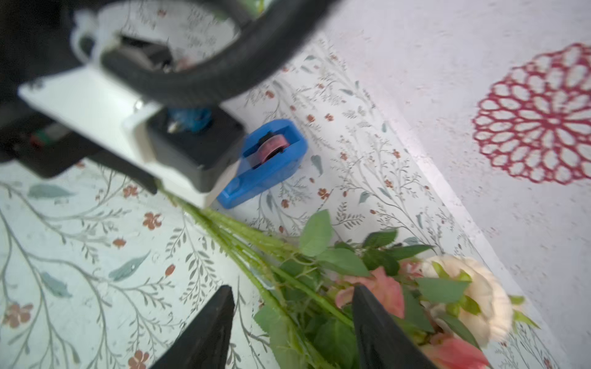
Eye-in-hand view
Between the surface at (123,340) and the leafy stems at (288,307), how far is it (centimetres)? 13 centimetres
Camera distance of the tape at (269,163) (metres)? 0.23 metres
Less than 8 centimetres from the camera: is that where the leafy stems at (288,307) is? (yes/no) No
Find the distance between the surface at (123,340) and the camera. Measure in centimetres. 16 centimetres
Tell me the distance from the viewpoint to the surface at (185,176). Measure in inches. 4 inches
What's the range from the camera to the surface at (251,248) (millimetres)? 216 millimetres
